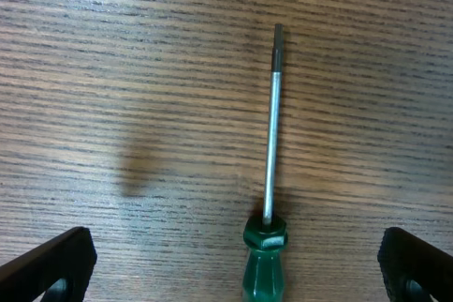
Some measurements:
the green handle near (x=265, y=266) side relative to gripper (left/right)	right
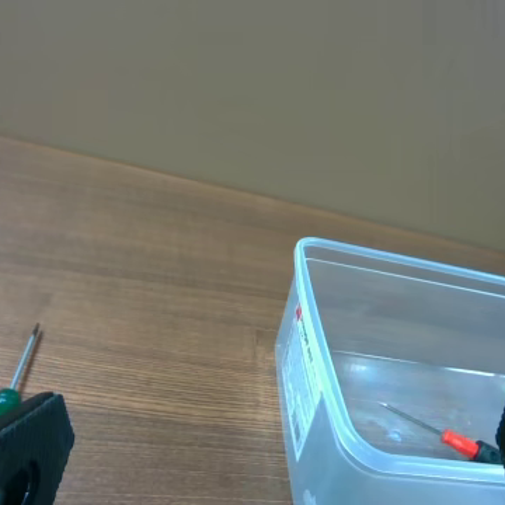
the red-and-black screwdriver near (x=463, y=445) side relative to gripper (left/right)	right
